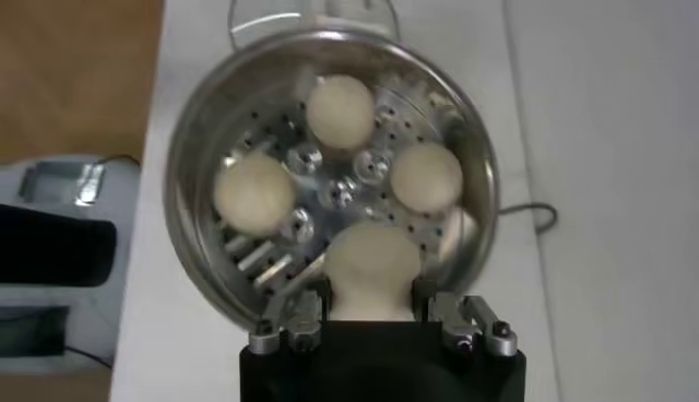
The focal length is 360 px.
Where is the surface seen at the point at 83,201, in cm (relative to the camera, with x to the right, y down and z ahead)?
(-74.5, -0.3, 97.7)

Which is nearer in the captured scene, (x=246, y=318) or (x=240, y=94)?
(x=246, y=318)

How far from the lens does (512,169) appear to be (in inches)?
23.10

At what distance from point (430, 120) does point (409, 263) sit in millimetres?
221

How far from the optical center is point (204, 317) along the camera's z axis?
1.547 ft

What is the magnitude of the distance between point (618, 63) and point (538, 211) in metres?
0.36

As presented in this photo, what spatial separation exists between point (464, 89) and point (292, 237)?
1.394 ft

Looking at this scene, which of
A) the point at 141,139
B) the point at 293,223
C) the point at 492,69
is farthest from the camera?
the point at 141,139

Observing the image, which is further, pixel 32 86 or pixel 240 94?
pixel 32 86

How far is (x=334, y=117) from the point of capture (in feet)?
1.22

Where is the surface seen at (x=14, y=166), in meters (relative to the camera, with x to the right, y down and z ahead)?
(-0.946, -0.100, 0.991)

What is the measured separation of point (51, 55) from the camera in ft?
4.48

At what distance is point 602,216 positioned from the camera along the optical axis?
1.897 ft

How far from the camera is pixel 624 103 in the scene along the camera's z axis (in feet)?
2.12

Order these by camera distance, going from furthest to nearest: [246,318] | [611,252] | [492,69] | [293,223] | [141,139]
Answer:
[141,139], [492,69], [611,252], [293,223], [246,318]

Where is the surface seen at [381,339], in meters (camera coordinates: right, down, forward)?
(0.012, 0.058, 0.153)

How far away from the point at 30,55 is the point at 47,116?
0.27 meters

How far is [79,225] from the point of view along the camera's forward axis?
885 mm

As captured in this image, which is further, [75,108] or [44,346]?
[75,108]

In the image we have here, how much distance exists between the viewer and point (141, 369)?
0.45 m

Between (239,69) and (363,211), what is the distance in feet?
0.60

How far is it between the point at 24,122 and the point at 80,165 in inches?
20.75

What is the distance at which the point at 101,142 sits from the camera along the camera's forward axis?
1296 millimetres
